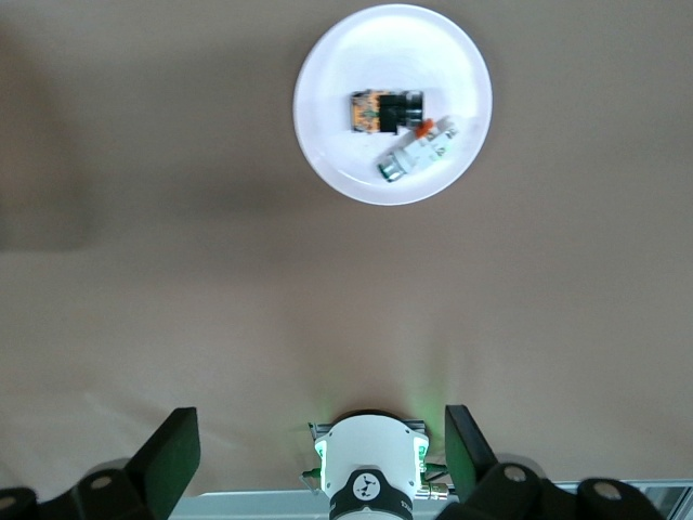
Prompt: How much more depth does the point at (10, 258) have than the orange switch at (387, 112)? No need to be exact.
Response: 5 inches

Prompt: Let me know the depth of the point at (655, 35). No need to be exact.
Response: 14 inches

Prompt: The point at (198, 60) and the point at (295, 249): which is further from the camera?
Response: The point at (295, 249)

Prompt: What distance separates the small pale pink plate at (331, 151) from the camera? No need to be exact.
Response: 17 inches

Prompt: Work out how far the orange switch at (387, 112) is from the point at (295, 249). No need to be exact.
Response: 8 inches

